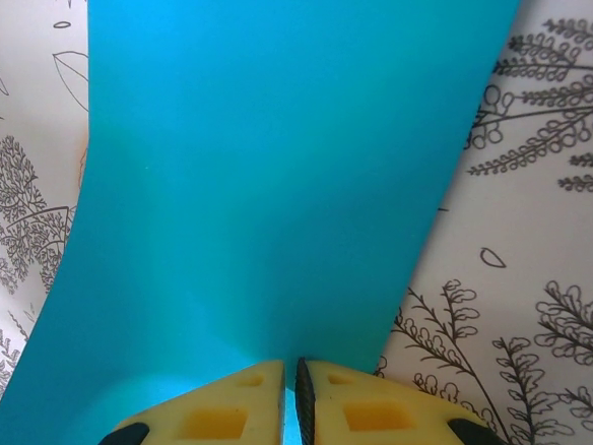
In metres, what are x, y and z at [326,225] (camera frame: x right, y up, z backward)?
(0.006, -0.001, -0.079)

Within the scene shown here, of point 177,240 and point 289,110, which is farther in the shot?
point 177,240

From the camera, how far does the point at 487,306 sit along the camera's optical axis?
0.219ft

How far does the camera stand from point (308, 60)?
0.234 ft

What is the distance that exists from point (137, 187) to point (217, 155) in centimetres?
3.0

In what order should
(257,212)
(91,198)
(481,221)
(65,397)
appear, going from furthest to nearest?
(65,397) → (91,198) → (257,212) → (481,221)

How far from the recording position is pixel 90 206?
0.383ft

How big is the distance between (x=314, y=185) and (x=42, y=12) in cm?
9.3

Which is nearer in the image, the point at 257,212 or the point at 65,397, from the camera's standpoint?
the point at 257,212

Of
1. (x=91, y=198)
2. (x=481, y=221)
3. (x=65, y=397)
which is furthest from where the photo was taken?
(x=65, y=397)

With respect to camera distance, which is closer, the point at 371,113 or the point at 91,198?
the point at 371,113

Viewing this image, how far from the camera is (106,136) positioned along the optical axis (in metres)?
0.105

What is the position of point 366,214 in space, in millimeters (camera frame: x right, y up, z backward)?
(13, 1, -74)

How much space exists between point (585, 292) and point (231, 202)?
67 millimetres

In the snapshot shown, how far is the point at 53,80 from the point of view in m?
0.113

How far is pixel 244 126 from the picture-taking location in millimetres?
83

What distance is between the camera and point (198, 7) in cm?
8.0

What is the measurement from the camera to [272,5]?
0.072 meters

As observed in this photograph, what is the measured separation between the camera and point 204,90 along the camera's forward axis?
3.36 inches

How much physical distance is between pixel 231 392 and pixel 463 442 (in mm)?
39

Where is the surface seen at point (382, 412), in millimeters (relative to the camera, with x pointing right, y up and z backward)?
(15, -34, -71)

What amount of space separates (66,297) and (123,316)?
2.5cm

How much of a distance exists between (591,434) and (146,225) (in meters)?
0.104
